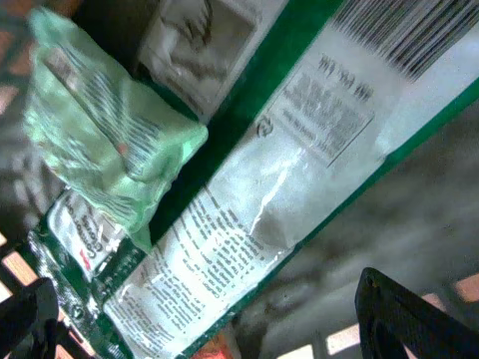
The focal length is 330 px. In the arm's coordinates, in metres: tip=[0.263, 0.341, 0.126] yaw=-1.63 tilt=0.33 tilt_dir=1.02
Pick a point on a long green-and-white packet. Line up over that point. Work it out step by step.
Long green-and-white packet: at (278, 179)
Where the gripper would land: (235, 214)
Offset right in the picture ≈ 0.018 m
Offset up in the picture ≈ 0.019 m
Picture right, in the arm's axes = (cos(yaw), sin(yaw)) = (cos(-1.63), sin(-1.63)) = (-0.059, -0.998)
Picture up, in the arm's axes = (-sin(yaw), cos(yaw)) = (0.998, -0.059)
Move = offset right × picture right + offset up × picture up = 0.018 × (-0.059, -0.998) + 0.019 × (0.998, -0.059) = (0.018, -0.019) m
Target = tip + move = (0.263, 0.341) + (0.018, -0.019) = (0.281, 0.322) m
Length of the move = √(0.018² + (-0.019)²) = 0.026 m
Lined up to begin with (within 0.02 m)? 0.026 ≥ 0.02, so no
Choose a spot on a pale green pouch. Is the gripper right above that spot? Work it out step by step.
Pale green pouch: at (104, 130)
Where the gripper would land: (235, 214)
Offset right in the picture ≈ -0.073 m
Offset up in the picture ≈ 0.035 m
Picture right, in the arm's axes = (cos(yaw), sin(yaw)) = (cos(-1.63), sin(-1.63)) = (-0.059, -0.998)
Picture up, in the arm's axes = (-sin(yaw), cos(yaw)) = (0.998, -0.059)
Move = offset right × picture right + offset up × picture up = -0.073 × (-0.059, -0.998) + 0.035 × (0.998, -0.059) = (0.039, 0.071) m
Target = tip + move = (0.263, 0.341) + (0.039, 0.071) = (0.302, 0.412) m
Length of the move = √(0.039² + 0.071²) = 0.081 m
Lined up (within 0.02 m)? 0.081 ≥ 0.02, so no
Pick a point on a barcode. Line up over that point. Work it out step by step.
Barcode: at (418, 36)
Where the gripper would land: (235, 214)
Offset right in the picture ≈ 0.061 m
Offset up in the picture ≈ 0.076 m
Picture right, in the arm's axes = (cos(yaw), sin(yaw)) = (cos(-1.63), sin(-1.63)) = (-0.059, -0.998)
Picture up, in the arm's axes = (-sin(yaw), cos(yaw)) = (0.998, -0.059)
Move = offset right × picture right + offset up × picture up = 0.061 × (-0.059, -0.998) + 0.076 × (0.998, -0.059) = (0.072, -0.065) m
Target = tip + move = (0.263, 0.341) + (0.072, -0.065) = (0.335, 0.276) m
Length of the move = √(0.072² + (-0.065)²) = 0.097 m
Lined up to begin with (within 0.02 m)? 0.097 ≥ 0.02, so no
